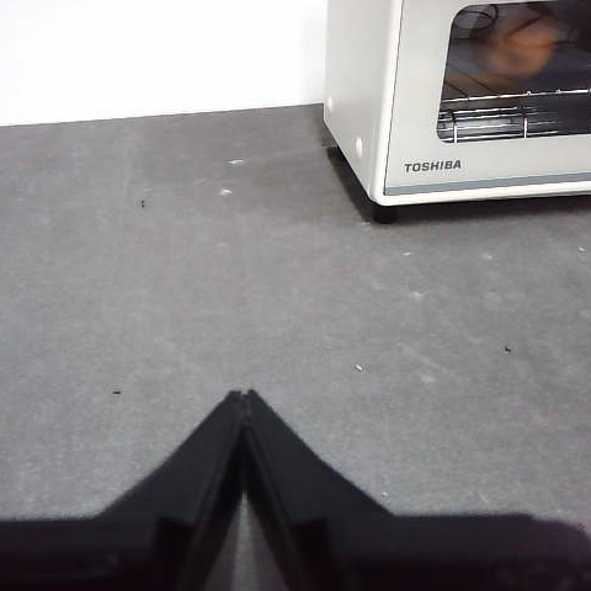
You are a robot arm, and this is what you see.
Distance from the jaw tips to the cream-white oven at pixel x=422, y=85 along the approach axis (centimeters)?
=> Approximately 28.9 centimeters.
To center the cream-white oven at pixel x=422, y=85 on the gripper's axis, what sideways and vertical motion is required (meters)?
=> Shift 0.118 meters to the right and 0.072 meters up.
